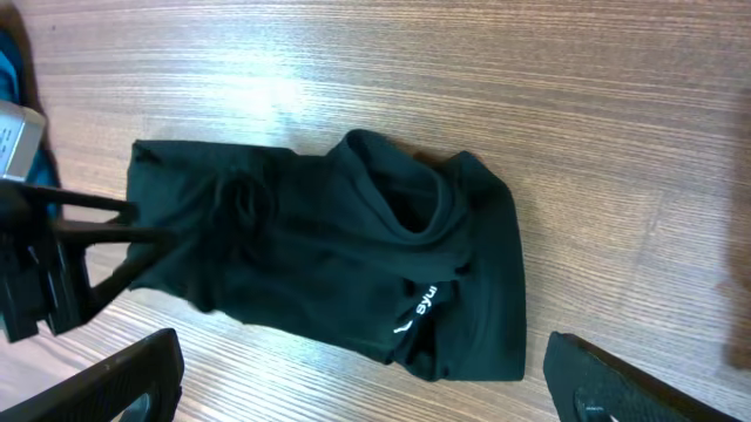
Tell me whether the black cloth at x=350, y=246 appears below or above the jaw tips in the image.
In the image, the black cloth at x=350, y=246 is above the jaw tips.
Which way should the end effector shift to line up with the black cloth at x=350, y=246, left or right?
For the black cloth at x=350, y=246, it's left.
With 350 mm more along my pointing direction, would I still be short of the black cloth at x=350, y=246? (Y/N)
N
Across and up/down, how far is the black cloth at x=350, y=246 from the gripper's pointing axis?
Move the gripper 20 mm to the left and 94 mm down.
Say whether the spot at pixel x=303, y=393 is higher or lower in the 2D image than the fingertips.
The spot at pixel x=303, y=393 is lower in the 2D image.
